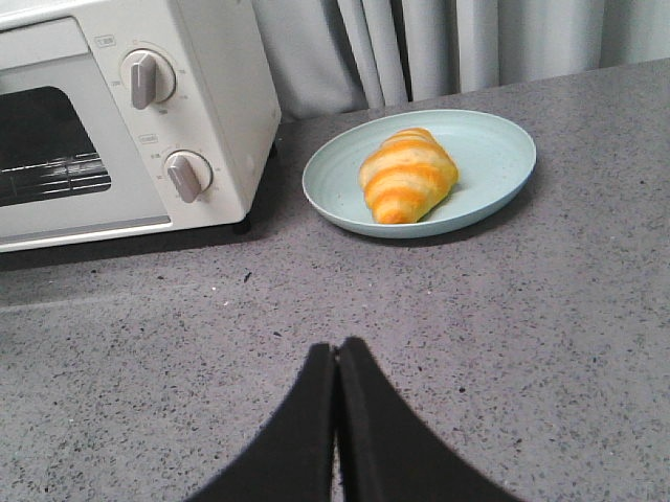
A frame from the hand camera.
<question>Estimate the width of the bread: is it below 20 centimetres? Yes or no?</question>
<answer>yes</answer>
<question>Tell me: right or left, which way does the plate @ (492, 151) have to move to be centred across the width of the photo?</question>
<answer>left</answer>
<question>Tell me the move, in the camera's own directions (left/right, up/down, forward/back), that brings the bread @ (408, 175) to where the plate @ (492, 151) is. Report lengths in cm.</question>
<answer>right by 8.4, up by 2.9, forward by 6.1</answer>
